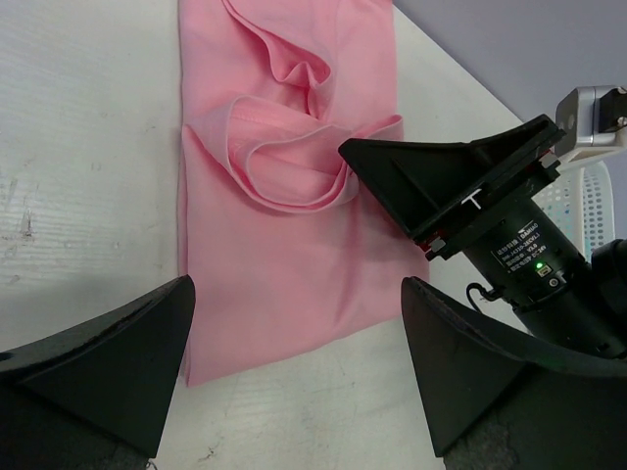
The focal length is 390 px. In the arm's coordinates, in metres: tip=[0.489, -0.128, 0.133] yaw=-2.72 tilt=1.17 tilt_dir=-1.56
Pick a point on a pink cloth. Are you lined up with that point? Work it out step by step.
Pink cloth: at (297, 261)
Where the gripper would land, going straight down: (175, 282)
Offset right in the picture ~ 0.092 m
Offset up in the picture ~ 0.017 m
Picture right, in the arm's axes = (cos(yaw), sin(yaw)) = (cos(-2.72), sin(-2.72)) = (-0.912, -0.409)
Picture up, in the arm's axes = (-sin(yaw), cos(yaw)) = (0.409, -0.912)
Move = offset right * picture right + offset up * picture up = 0.092 * (-0.912, -0.409) + 0.017 * (0.409, -0.912) = (-0.077, -0.053) m
Target = tip + move = (0.489, -0.128) + (-0.077, -0.053) = (0.412, -0.181) m
Distance to move = sqrt((-0.077)**2 + (-0.053)**2) = 0.093 m
Lined up (within 0.02 m)? 0.093 >= 0.02, so no
